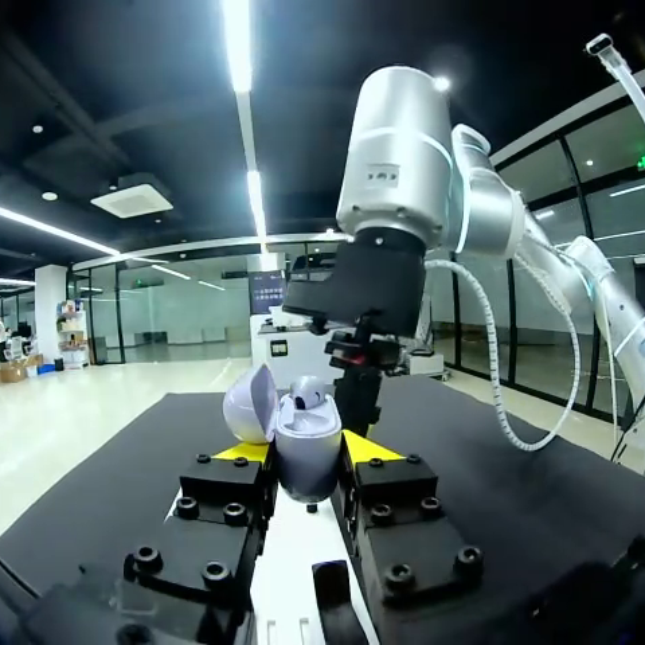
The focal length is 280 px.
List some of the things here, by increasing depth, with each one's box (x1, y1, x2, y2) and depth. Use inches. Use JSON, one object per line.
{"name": "white earbud", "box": [290, 376, 327, 410], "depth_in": 4.3}
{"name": "dark poster board", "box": [249, 270, 285, 314], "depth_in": 159.9}

